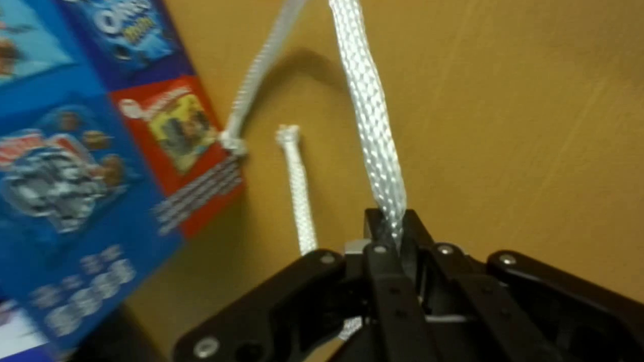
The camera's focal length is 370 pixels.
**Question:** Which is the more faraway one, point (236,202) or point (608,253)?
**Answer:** point (236,202)

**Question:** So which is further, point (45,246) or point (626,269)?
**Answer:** point (626,269)

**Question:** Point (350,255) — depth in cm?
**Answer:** 13.2 centimetres

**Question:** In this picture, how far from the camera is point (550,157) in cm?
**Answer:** 29.6 centimetres

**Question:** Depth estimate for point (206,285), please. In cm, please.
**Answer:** 45.5 centimetres

